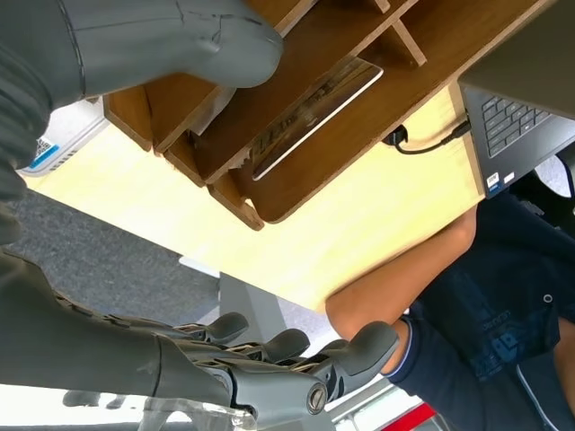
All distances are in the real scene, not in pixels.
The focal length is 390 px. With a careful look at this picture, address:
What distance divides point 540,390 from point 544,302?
12.3 cm

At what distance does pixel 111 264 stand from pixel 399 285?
44.50 inches

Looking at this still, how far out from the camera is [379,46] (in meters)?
0.163

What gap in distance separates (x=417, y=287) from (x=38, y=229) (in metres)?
1.103

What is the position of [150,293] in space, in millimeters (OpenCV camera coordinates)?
(-550, 312, 1542)

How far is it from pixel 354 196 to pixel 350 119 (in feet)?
0.823

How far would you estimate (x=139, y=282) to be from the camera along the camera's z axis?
147.7cm

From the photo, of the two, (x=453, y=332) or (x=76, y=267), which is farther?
(x=76, y=267)

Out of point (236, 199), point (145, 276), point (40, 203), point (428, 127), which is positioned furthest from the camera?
point (145, 276)

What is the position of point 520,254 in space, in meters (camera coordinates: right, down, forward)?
(0.364, 0.061, 0.601)

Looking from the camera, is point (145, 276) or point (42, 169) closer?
point (42, 169)

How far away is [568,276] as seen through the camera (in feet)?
1.864

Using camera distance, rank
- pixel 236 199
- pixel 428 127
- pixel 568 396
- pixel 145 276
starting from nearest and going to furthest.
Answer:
pixel 236 199 < pixel 428 127 < pixel 568 396 < pixel 145 276

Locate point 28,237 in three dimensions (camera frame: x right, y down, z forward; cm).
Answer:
(-77.8, 6.6, 114.7)

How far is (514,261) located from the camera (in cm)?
59.5

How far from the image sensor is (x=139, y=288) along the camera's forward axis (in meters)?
1.501

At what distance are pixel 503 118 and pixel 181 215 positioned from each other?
1.078 feet

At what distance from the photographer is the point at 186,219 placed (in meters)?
0.337

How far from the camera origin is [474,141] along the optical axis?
0.403 meters

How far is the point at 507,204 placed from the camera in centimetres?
68.0

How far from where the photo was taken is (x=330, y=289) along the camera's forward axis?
543 mm

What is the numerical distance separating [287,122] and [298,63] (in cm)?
3.0

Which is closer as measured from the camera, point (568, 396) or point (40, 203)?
point (568, 396)
